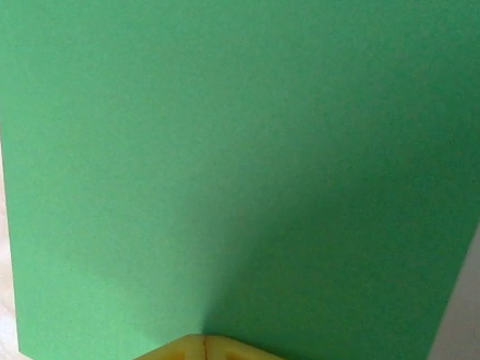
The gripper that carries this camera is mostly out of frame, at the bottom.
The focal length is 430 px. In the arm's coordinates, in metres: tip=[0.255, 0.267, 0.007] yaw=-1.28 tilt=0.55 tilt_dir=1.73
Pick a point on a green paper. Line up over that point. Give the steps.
Green paper: pixel (258, 121)
Where the gripper would land: (207, 357)
Gap right in the picture ≈ 0.010 m
Gap up in the picture ≈ 0.053 m
Picture right, in the arm's axes = (cos(yaw), sin(yaw)) = (cos(-1.28), sin(-1.28)) = (0.287, -0.958)
Picture up, in the arm's axes = (-sin(yaw), cos(yaw)) = (0.958, 0.287)
Move = gap right * picture right + gap up * picture up = 0.010 * (0.287, -0.958) + 0.053 * (0.958, 0.287) = (0.054, 0.006) m
Target = tip + move = (0.255, 0.267) + (0.054, 0.006) = (0.309, 0.273) m
Distance to move = sqrt(0.054^2 + 0.006^2) = 0.054 m
Lined up before moving (within 0.02 m)? 0.054 >= 0.02, so no
